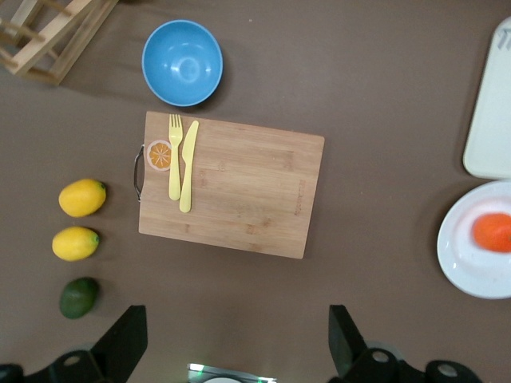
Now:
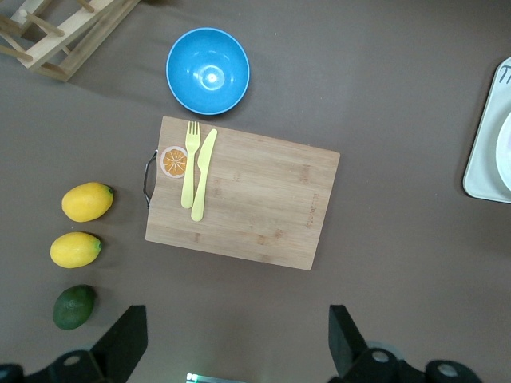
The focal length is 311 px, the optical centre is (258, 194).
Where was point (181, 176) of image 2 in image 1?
[167, 169]
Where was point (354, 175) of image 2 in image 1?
[342, 158]
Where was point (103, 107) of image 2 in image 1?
[92, 107]
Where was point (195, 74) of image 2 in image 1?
[172, 68]
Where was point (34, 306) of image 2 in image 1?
[45, 297]
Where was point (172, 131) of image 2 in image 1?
[156, 125]
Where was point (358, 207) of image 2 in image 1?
[349, 192]
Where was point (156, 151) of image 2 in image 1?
[142, 145]
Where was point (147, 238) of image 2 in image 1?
[140, 231]
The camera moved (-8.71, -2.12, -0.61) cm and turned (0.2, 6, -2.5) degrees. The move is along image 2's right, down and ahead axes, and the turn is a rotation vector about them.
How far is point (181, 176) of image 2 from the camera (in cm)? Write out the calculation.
Same point in image 1: (167, 169)
Lens distortion: small
Corrected for the turn = (167, 169) rotated by (-0.2, -6, 2.5) degrees = (132, 164)
Parallax in x = 132 - 181 = -49 px
Pixels from centre = 132 - 258 = -126 px
Depth = (focal length * move right - pixels from centre * move ahead) / parallax = (311 * (-8.71) - (-126) * (-0.61)) / (-49) = (-2708.81 - 76.86) / (-49) = -2785.67 / (-49) = 56.9 cm
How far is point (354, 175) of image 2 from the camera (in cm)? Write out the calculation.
Same point in image 1: (342, 158)
Lens distortion: small
Corrected for the turn = (342, 158) rotated by (-0.2, -6, 2.5) degrees = (309, 163)
Parallax in x = 309 - 354 = -45 px
Pixels from centre = 309 - 258 = 51 px
Depth = (focal length * move right - pixels from centre * move ahead) / parallax = (311 * (-8.71) - 51 * (-0.61)) / (-45) = (-2708.81 - (-31.11)) / (-45) = -2677.7 / (-45) = 59.5 cm
